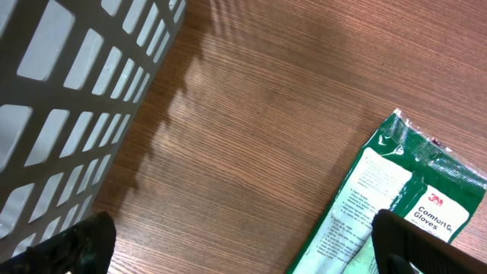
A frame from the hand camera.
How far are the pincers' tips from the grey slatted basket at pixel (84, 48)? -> About 9.7 centimeters.
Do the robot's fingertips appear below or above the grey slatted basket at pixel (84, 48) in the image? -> Below.
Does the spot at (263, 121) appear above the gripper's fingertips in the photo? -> Yes.
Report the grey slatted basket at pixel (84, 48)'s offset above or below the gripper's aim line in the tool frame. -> 6.1 centimeters up.
